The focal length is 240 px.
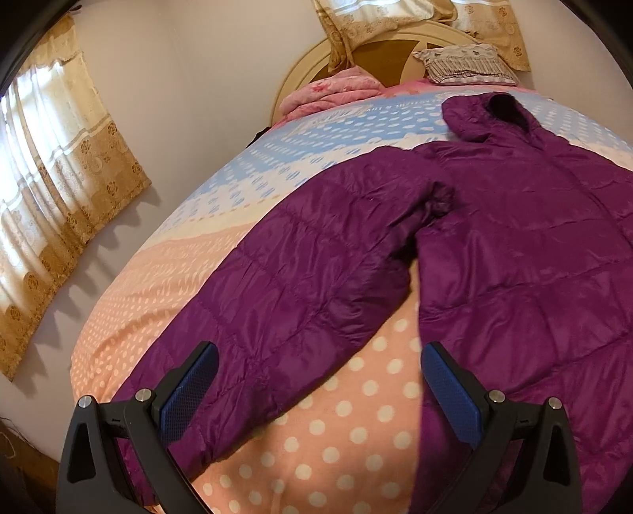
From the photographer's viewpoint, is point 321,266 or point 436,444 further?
point 321,266

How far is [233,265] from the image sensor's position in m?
0.229

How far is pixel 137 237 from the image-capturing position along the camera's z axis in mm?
1215

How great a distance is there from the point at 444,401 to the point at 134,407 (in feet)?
0.376

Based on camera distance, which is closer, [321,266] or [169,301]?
[321,266]

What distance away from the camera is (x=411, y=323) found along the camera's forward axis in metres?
0.148

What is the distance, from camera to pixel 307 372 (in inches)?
5.65

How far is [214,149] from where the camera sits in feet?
5.829

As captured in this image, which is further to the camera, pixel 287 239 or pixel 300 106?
pixel 300 106

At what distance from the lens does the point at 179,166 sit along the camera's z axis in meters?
1.472

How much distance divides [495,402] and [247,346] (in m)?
0.158

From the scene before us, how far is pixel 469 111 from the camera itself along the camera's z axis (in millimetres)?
291

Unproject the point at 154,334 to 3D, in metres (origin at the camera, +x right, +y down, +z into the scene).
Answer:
(-0.201, 0.076, 0.241)

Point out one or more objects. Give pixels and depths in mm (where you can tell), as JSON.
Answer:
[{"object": "pink folded blanket", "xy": [328, 93], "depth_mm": 1043}, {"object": "polka-dot bedspread", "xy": [356, 427], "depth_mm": 115}, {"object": "patterned pillow", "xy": [467, 65]}, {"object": "rounded wooden headboard", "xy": [396, 50]}]

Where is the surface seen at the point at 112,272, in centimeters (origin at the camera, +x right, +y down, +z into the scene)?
(-121.7, 0.0, 105.6)

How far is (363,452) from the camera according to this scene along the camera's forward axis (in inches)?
4.06

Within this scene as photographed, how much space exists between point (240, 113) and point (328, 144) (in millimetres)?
1753

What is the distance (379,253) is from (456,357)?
0.286 feet
